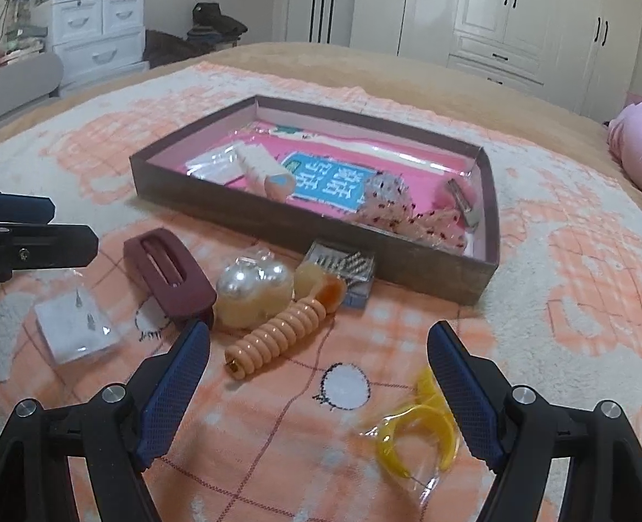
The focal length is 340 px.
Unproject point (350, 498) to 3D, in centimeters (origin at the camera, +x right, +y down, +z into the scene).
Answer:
(1.2, 9.9, 11.5)

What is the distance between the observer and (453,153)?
364 millimetres

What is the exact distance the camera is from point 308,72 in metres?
0.743

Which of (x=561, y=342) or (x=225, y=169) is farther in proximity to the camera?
(x=225, y=169)

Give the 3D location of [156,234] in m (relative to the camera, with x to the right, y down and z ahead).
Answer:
(-0.109, -0.016, 0.205)

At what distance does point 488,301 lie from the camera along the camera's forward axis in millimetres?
215

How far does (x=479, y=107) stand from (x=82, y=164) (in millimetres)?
850

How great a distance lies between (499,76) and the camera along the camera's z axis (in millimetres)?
2043

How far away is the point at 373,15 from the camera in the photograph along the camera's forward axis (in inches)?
82.84

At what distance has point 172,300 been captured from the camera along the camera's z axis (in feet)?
0.545

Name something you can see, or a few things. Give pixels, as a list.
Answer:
- yellow rings [412, 433]

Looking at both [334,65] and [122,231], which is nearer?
[122,231]

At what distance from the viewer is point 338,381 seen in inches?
6.44

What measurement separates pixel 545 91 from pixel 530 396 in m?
2.855

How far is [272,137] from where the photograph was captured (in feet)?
1.281

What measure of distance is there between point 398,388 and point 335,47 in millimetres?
1671

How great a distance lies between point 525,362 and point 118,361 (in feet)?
0.762

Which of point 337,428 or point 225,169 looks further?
point 225,169
